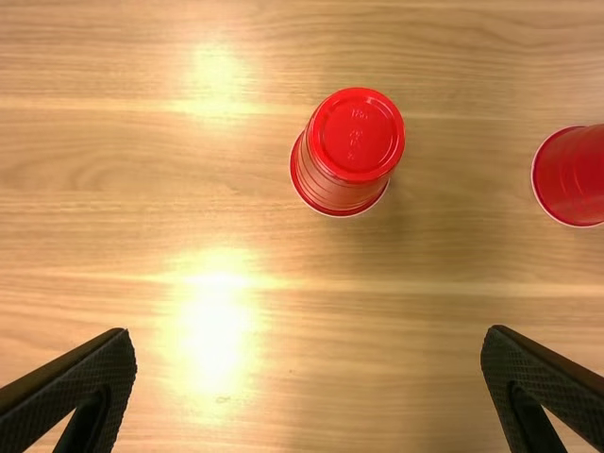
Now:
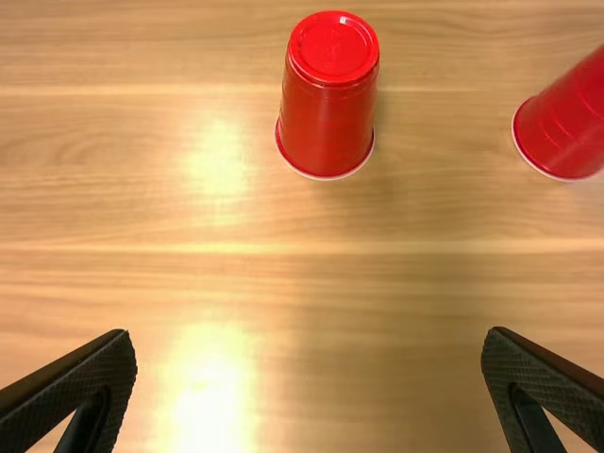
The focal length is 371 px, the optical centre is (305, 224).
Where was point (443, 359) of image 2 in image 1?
[429, 387]
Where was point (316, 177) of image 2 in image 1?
[330, 214]
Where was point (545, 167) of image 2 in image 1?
[556, 213]
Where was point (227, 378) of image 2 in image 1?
[244, 395]
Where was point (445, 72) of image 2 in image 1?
[474, 96]
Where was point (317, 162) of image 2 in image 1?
[331, 208]
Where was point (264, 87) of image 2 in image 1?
[280, 108]
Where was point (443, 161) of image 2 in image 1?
[456, 201]
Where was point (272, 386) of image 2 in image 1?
[282, 403]
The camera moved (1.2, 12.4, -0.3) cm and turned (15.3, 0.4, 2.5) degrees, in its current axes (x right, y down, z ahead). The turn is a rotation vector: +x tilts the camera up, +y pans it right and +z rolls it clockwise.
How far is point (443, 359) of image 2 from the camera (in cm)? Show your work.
Same point in image 1: (429, 387)
Lens distortion: small
With the camera's turn undone = (429, 387) rotated by (-15.3, -0.4, -2.5) degrees = (458, 517)
Parallax in y = 517 - 359 = 158 px
Pixels from centre = 517 - 224 = 293 px
Depth = (focal length * move down - pixels from centre * move ahead) / parallax = (371 * 12.4 - 293 * (-0.3)) / 158 = (4600.4 - (-87.9)) / 158 = 4688.3 / 158 = 29.7 cm
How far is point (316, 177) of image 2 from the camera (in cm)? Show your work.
Same point in image 1: (330, 214)
Lens distortion: small
With the camera's turn undone = (330, 214) rotated by (-15.3, -0.4, -2.5) degrees = (330, 314)
Parallax in y = 314 - 177 = 137 px
Pixels from centre = 314 - 224 = 90 px
Depth = (focal length * move down - pixels from centre * move ahead) / parallax = (371 * 12.4 - 90 * (-0.3)) / 137 = (4600.4 - (-27)) / 137 = 4627.4 / 137 = 33.8 cm
